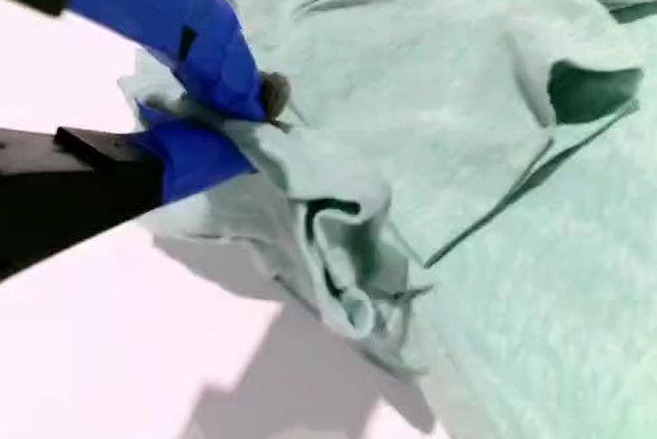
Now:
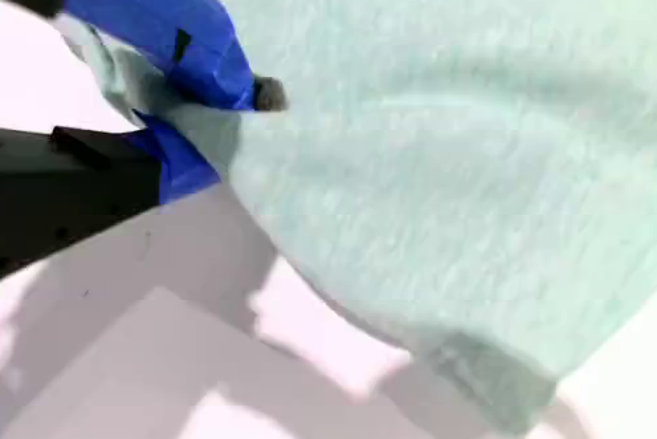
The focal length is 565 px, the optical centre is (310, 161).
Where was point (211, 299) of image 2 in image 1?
out of view
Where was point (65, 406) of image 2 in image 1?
out of view
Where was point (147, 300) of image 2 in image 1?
out of view
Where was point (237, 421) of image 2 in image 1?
out of view
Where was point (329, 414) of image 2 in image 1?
out of view
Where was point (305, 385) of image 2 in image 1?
out of view
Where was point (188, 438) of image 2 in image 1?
out of view
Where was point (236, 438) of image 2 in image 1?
out of view
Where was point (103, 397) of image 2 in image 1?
out of view
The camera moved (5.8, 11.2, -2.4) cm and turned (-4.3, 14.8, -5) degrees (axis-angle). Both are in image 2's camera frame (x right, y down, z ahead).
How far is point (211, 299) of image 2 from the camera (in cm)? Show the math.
In image 1: out of view, so can't triangulate
Depth ≈ 12.9 cm
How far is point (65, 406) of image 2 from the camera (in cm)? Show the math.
In image 1: out of view, so can't triangulate
Depth ≈ 13.4 cm
